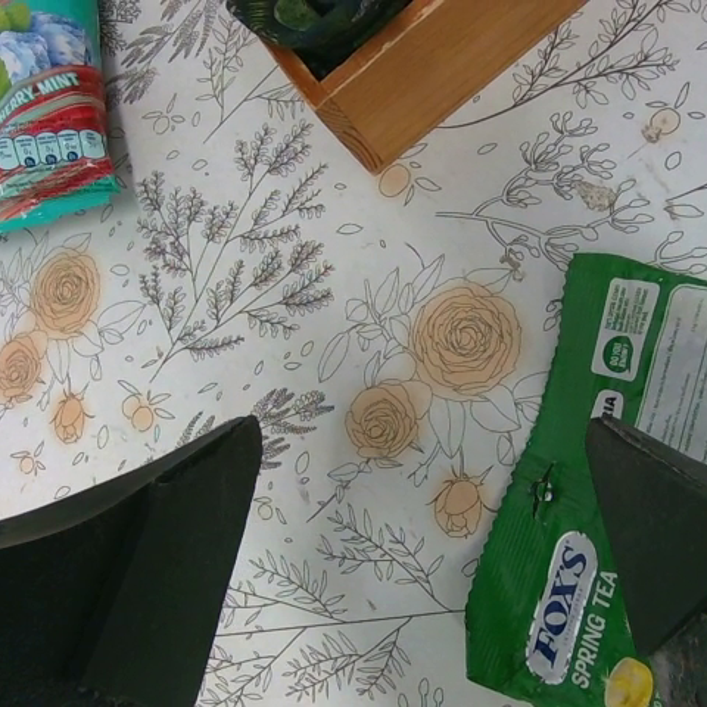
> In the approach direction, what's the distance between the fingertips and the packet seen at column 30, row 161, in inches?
5 inches
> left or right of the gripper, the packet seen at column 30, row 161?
left
